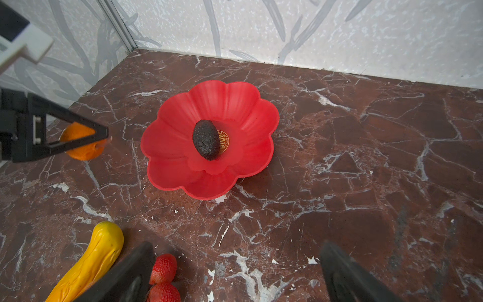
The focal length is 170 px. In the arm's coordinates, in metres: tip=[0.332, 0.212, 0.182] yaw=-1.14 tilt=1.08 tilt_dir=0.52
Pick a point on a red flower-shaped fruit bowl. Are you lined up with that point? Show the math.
Red flower-shaped fruit bowl: pixel (244, 115)
Where the gripper would land if lowered straight down: (253, 266)
Error right in the image ≈ -0.002 m
Error up in the image ≈ 0.254 m
Image right, in the arm's axes = (cos(yaw), sin(yaw)) = (cos(-1.14), sin(-1.14)) = (0.418, -0.909)
Image up, in the arm's axes = (-sin(yaw), cos(yaw)) = (0.909, 0.418)
Move = error right · image right + error up · image up = -0.002 · (0.418, -0.909) + 0.254 · (0.909, 0.418) = (0.230, 0.108) m
Target = tip + move = (0.332, 0.212) + (0.230, 0.108) = (0.562, 0.320) m
Length of the move = √(0.230² + 0.108²) = 0.254 m
Lined up (within 0.02 m)? 0.254 ≥ 0.02, so no
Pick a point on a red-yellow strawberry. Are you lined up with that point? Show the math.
Red-yellow strawberry: pixel (163, 272)
Where the gripper would land if lowered straight down: (253, 266)
Error right in the image ≈ -0.115 m
Error up in the image ≈ -0.006 m
Image right, in the arm's axes = (cos(yaw), sin(yaw)) = (cos(-1.14), sin(-1.14)) = (0.418, -0.909)
Image up, in the arm's axes = (-sin(yaw), cos(yaw)) = (0.909, 0.418)
Move = error right · image right + error up · image up = -0.115 · (0.418, -0.909) + (-0.006) · (0.909, 0.418) = (-0.054, 0.102) m
Target = tip + move = (0.332, 0.212) + (-0.054, 0.102) = (0.278, 0.314) m
Length of the move = √((-0.054)² + 0.102²) = 0.115 m
Lined up (within 0.02 m)? 0.115 ≥ 0.02, so no
